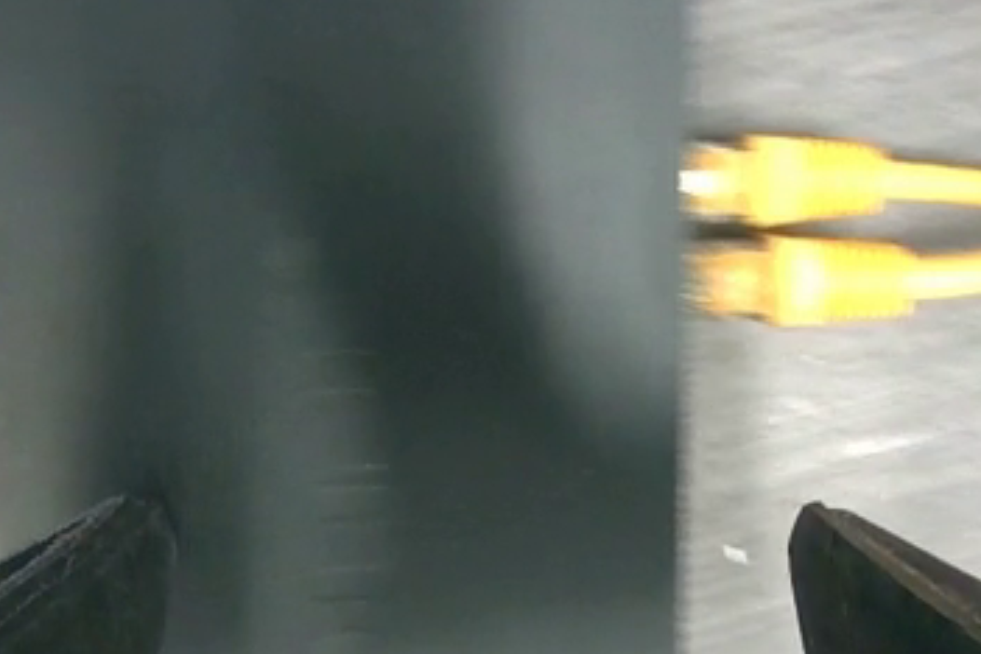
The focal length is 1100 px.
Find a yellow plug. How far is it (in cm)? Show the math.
Location: (789, 280)
Edge pixels: (702, 282), (909, 282)
Span in pixels = 909 - 702 = 207 px
Actual span ≈ 3.2 cm
Depth = focal length × actual span / span in pixels = 1100 × 3.2 / 207 = 17.0 cm
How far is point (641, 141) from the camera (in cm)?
15.0
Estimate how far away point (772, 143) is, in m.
0.162
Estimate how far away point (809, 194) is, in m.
0.165
